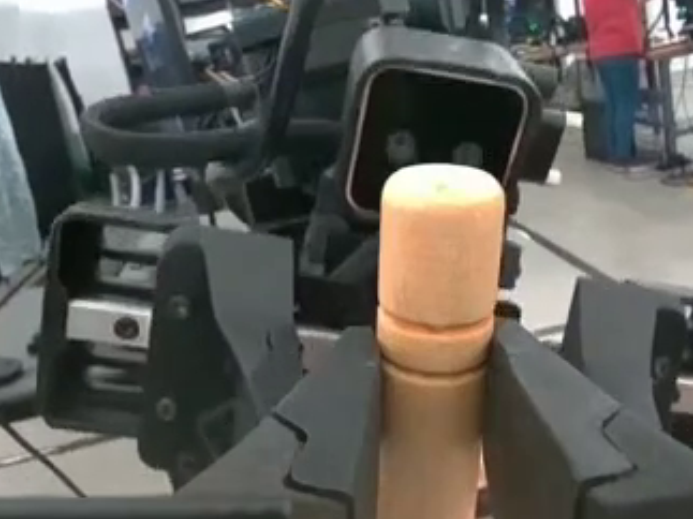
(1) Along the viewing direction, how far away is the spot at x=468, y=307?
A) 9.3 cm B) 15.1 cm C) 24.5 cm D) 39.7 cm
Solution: A)
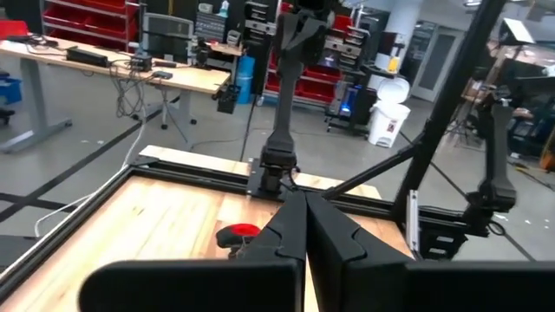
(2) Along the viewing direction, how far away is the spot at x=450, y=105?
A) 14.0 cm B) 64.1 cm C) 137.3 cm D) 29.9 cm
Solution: B)
